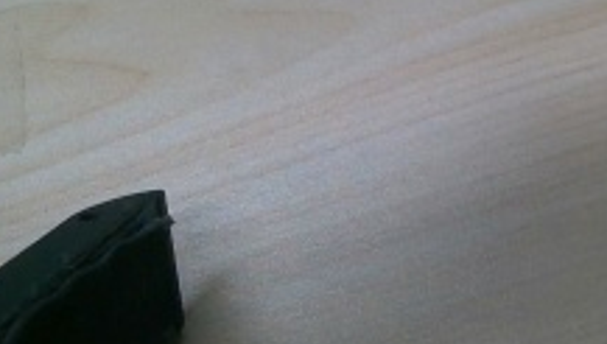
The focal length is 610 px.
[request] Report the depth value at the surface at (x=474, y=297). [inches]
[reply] Depth: 3.9 in.
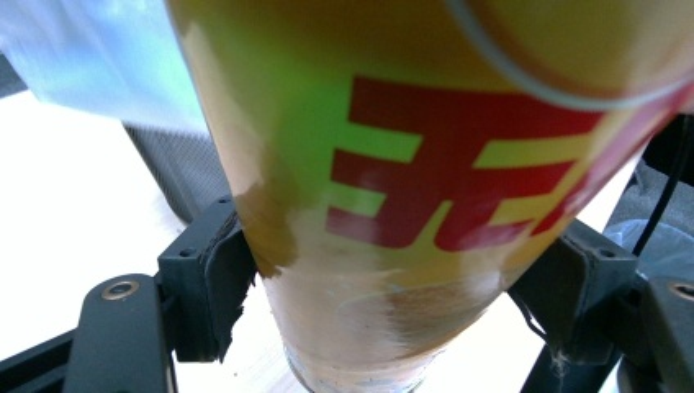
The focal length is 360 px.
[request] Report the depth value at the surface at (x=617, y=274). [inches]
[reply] Depth: 2.8 in.
